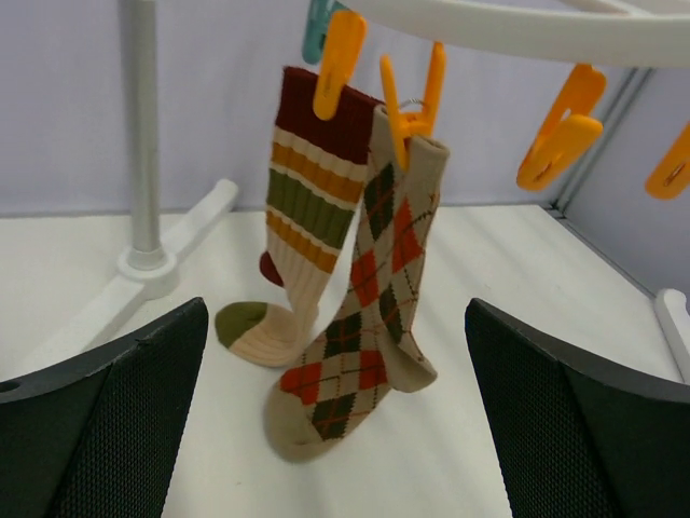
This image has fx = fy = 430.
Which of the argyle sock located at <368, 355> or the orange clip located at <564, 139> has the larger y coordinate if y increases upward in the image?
the orange clip
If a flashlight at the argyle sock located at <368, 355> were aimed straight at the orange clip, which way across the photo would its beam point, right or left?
right
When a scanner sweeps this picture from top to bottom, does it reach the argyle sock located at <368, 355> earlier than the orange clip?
no
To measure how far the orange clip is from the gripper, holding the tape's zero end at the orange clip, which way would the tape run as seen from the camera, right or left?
left
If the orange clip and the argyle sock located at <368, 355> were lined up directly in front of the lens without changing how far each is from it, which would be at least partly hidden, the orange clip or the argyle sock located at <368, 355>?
the argyle sock
